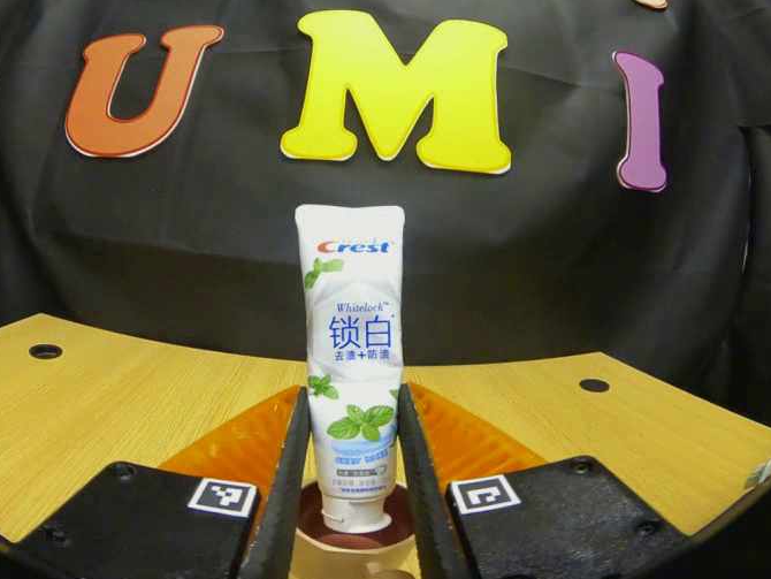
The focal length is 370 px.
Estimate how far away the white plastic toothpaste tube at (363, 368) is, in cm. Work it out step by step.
Physical span ~ 3.4 cm
Edges: (307, 368), (402, 369)
Span in pixels = sqrt((402 - 307)**2 + (369 - 368)**2) = 95 px
Depth = focal length * physical span / span in pixels = 370 * 3.4 / 95 = 13.2 cm
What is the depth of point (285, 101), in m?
0.50
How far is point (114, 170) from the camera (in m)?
0.47
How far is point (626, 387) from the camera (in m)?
0.38
